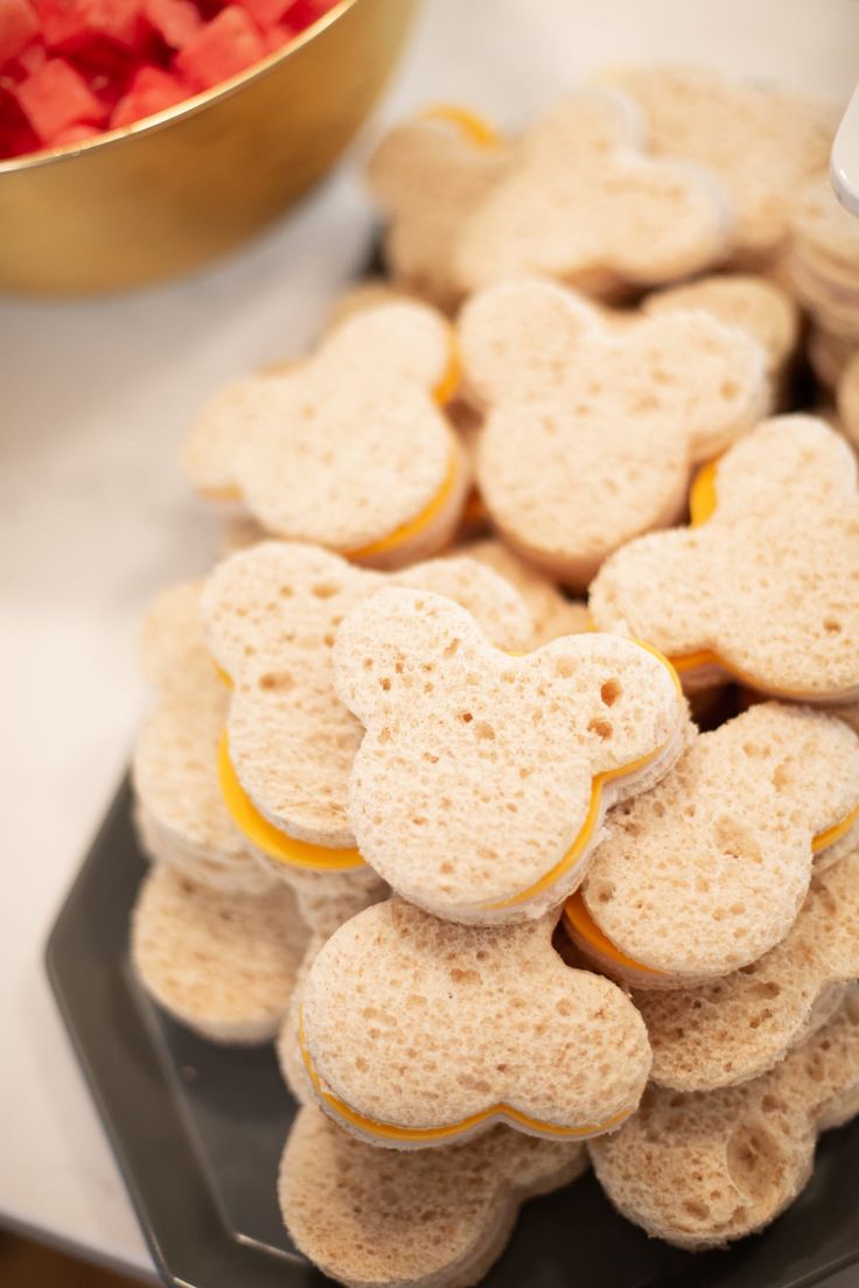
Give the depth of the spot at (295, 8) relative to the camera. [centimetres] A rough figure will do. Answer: 41 centimeters
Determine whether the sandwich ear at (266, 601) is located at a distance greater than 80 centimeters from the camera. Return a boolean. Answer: false
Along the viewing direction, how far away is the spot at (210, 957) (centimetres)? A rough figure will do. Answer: 39 centimeters
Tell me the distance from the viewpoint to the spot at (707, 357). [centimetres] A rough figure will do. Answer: 39 centimeters
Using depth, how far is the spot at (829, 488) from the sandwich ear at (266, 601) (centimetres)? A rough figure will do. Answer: 12 centimeters
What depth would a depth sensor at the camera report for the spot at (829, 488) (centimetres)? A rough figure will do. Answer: 36 centimeters
